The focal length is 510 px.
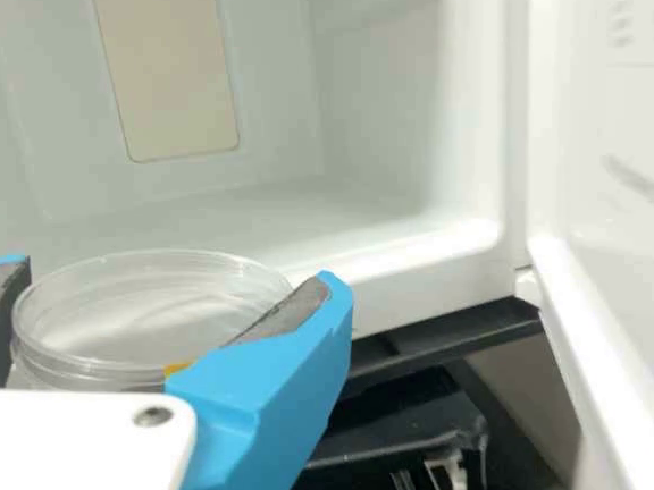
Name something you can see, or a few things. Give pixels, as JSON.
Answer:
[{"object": "clear round petri dish", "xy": [83, 356]}]

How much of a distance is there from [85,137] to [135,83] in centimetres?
6.3

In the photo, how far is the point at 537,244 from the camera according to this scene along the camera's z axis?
0.846 feet

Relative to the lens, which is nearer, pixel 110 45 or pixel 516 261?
pixel 516 261

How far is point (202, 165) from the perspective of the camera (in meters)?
0.47

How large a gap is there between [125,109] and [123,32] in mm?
62

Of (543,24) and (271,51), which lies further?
(271,51)

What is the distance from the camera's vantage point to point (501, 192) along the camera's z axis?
0.26 metres

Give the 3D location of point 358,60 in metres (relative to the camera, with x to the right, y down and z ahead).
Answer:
(0.024, -0.141, 0.391)

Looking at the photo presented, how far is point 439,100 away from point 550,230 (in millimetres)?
98

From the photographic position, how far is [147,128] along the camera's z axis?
1.460 feet

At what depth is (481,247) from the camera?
0.27 meters

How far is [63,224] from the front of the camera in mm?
425

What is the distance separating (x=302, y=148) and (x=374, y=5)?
167 mm

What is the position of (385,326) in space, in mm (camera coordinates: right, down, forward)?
(30, 42, 266)

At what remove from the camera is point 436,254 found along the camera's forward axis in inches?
10.50

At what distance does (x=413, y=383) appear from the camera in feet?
0.93
